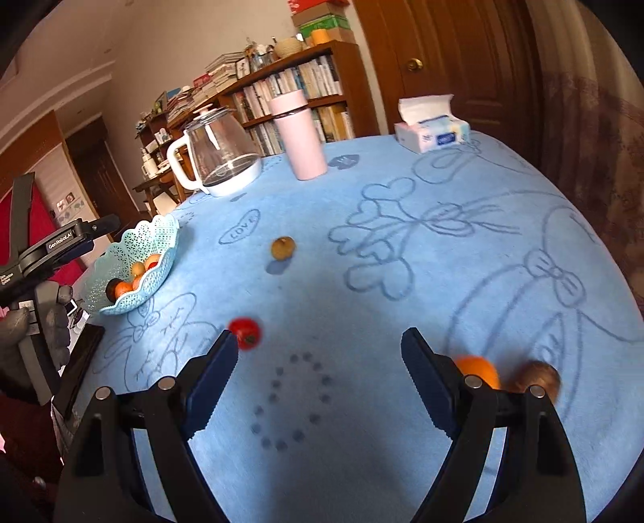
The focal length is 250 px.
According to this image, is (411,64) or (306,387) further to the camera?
(411,64)

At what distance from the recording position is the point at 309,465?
10.9 cm

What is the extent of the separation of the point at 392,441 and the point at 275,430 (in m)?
0.074

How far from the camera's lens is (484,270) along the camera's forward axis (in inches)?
7.12

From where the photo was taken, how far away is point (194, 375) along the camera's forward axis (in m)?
0.074

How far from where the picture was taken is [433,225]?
0.793ft

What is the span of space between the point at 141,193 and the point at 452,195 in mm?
5243

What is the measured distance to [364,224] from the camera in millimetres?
277

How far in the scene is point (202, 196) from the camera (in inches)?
20.57

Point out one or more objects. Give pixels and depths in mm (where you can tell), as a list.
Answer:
- tan round fruit [283, 248]: 261 mm
- brown round fruit [537, 376]
- orange citrus fruit [479, 368]: 106 mm
- small red tomato [245, 332]: 183 mm

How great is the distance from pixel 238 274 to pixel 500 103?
47.41 inches

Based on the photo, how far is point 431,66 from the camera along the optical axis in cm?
74.6

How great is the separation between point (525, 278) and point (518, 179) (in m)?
0.202

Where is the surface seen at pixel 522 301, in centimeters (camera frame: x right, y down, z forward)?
(15.9, 2.9, 14.6)

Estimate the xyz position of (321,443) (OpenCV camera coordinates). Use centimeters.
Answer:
(0.1, 10.7, 12.0)

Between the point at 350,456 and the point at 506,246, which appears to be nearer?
the point at 350,456

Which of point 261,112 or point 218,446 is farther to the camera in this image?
point 261,112

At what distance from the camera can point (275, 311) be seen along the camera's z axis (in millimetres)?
218
